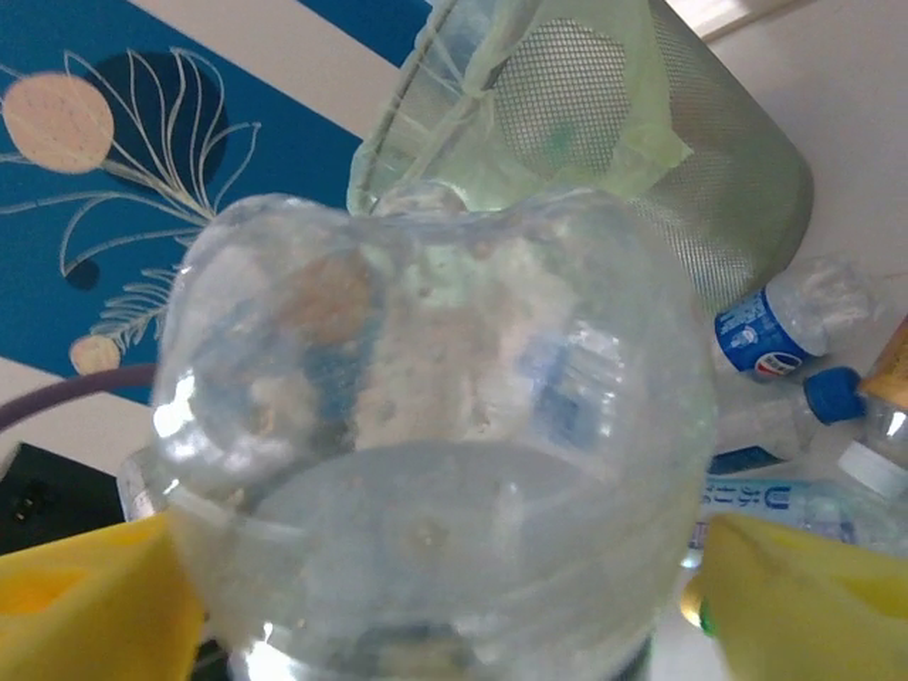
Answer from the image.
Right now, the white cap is 28.7 centimetres from the gripper tips.
